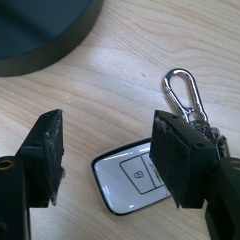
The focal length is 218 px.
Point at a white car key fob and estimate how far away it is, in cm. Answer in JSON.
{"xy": [125, 182], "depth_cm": 13.5}
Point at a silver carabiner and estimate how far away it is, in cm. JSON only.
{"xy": [180, 92], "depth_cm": 15.5}
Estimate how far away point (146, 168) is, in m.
0.136
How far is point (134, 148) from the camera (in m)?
0.140
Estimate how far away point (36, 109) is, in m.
0.156
